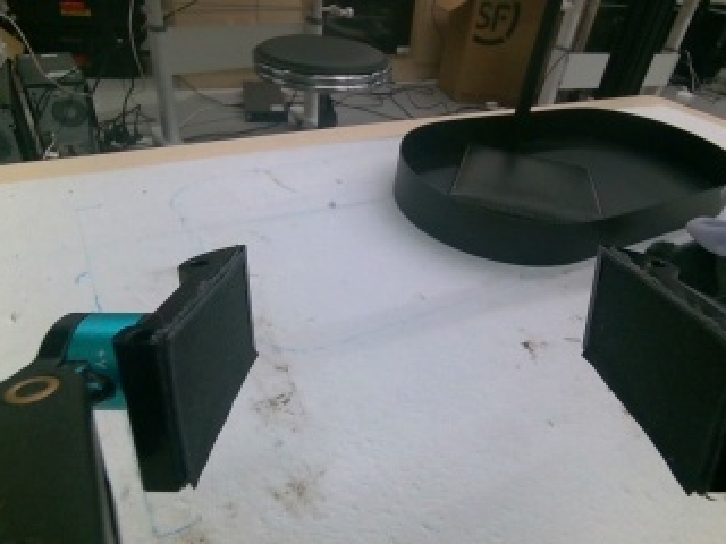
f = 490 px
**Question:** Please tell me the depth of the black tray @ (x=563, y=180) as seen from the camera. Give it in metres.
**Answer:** 0.353 metres.

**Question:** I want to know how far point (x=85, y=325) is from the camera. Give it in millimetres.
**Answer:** 80 millimetres.

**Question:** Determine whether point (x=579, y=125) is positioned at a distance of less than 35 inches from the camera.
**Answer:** Yes.

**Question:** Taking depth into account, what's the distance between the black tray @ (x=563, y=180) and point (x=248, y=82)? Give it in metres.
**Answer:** 2.208 metres.

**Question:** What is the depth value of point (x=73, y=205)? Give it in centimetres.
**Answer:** 29.9 centimetres.

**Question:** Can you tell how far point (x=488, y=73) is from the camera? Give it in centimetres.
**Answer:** 252.8 centimetres.

